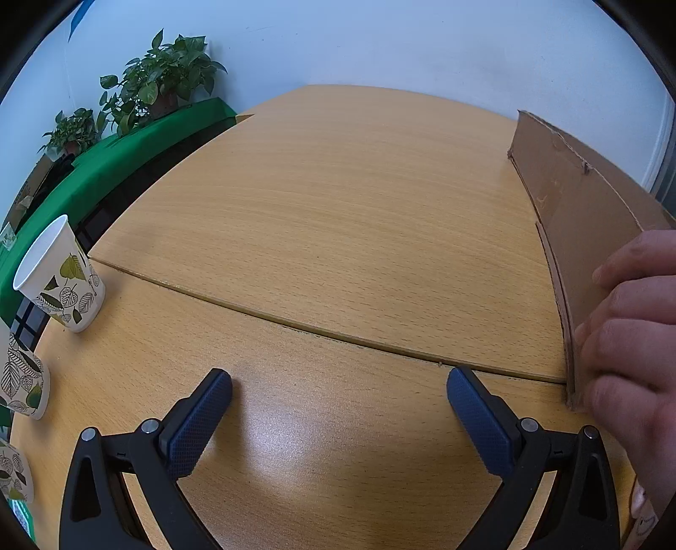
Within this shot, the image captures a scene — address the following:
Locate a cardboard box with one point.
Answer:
(583, 203)

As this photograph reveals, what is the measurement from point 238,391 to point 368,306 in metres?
0.074

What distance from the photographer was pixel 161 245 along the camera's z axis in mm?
163

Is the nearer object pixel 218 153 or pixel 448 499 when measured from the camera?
pixel 448 499

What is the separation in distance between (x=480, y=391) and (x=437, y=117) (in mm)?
456

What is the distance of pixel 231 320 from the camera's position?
0.410ft

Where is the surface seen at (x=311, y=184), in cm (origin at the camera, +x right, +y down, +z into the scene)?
(-2.2, -8.9, 19.9)

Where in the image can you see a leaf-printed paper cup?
(59,275)

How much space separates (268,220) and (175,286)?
7.8 centimetres

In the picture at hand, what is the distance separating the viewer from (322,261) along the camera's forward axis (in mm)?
147

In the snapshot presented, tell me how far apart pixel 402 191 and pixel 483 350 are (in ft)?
0.454

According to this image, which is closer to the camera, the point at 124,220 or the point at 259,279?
the point at 259,279

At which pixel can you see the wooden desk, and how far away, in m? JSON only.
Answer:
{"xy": [321, 220], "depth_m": 0.169}

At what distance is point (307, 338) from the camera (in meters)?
0.119

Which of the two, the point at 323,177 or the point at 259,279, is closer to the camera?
the point at 259,279

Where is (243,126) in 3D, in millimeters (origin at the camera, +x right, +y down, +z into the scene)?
(-149, -259, 325)

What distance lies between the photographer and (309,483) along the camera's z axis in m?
0.081

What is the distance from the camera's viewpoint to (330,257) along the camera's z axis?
0.149 metres

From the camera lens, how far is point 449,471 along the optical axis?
0.263 feet

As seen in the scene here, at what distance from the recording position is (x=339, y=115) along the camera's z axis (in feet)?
1.096
